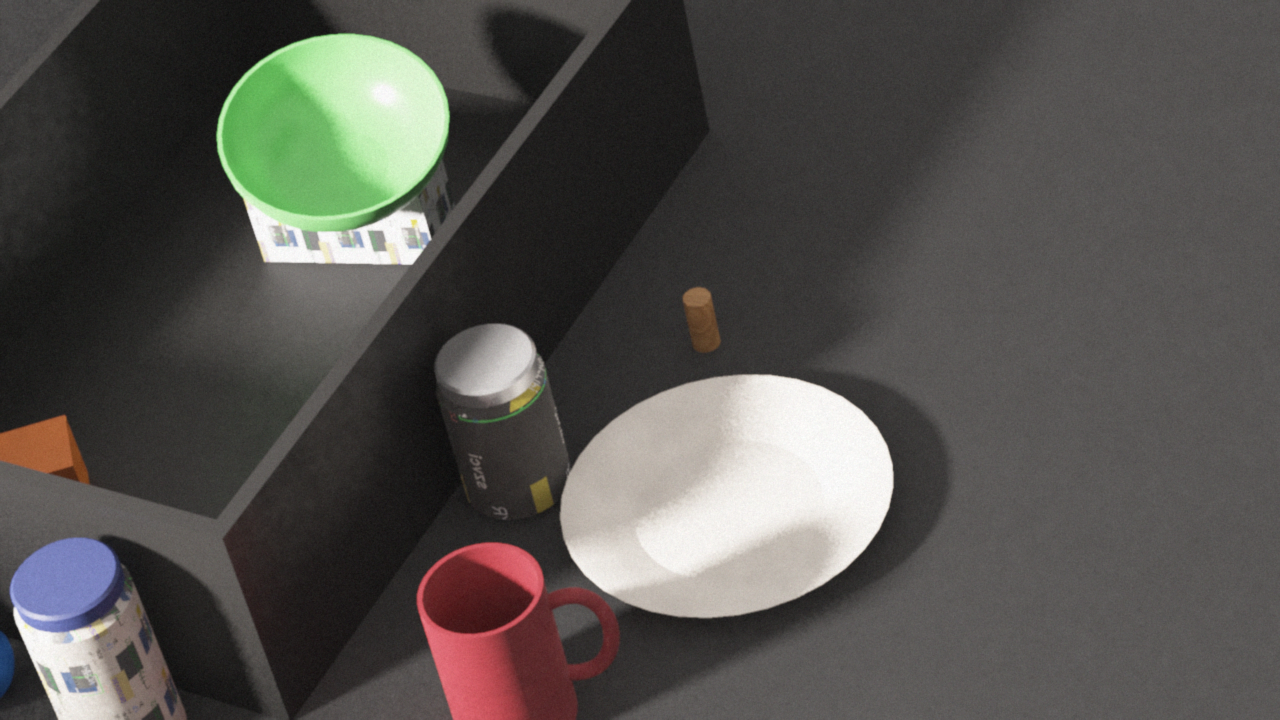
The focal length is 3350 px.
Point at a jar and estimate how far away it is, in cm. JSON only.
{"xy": [501, 421], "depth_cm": 214.5}
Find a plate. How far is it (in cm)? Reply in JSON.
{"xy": [726, 496], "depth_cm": 218.9}
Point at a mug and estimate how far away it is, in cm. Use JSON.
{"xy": [511, 654], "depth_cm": 199.8}
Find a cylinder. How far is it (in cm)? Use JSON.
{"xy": [701, 319], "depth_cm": 227.8}
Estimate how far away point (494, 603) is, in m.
2.071
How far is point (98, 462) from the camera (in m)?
2.319
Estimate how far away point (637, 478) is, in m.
2.211
